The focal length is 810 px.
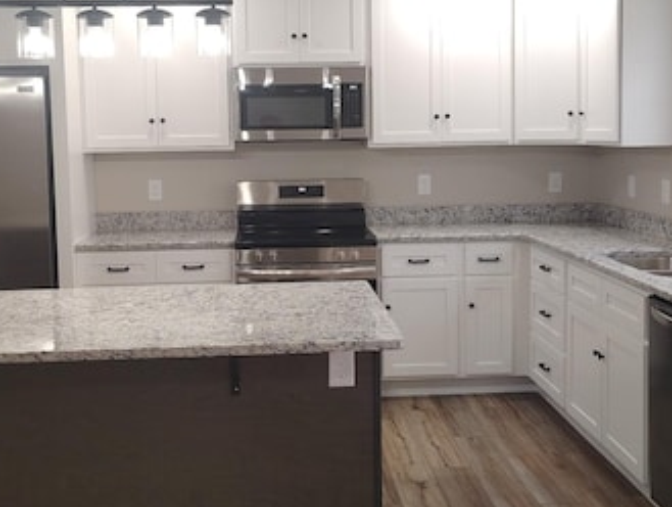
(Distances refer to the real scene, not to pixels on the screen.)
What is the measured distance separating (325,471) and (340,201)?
2.45m

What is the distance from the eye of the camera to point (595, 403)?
3631 millimetres

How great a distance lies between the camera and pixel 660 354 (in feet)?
9.70

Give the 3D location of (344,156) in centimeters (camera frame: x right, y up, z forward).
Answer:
(5, 59, 490)

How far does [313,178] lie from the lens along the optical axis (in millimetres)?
4885

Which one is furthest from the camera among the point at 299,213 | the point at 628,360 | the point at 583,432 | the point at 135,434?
the point at 299,213

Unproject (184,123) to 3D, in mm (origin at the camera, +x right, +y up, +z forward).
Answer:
(-844, 728, 4493)

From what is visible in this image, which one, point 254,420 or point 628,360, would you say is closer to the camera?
point 254,420

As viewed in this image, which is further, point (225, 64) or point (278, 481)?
point (225, 64)

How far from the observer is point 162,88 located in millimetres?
4459

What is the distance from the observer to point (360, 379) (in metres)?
2.57

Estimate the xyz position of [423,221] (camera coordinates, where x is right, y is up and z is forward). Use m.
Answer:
(0.53, 0.20, 4.97)

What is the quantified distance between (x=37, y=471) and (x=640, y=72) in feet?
10.2

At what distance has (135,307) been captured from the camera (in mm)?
2715

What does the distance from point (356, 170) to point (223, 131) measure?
2.87ft

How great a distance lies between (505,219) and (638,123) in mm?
1228

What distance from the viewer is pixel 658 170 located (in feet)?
13.6

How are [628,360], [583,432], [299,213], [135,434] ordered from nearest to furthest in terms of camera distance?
[135,434] → [628,360] → [583,432] → [299,213]

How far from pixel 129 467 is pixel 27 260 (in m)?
1.91

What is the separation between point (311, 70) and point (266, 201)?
2.76ft

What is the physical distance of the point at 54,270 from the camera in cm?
419

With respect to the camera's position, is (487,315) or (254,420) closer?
(254,420)

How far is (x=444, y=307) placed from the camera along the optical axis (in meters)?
4.48
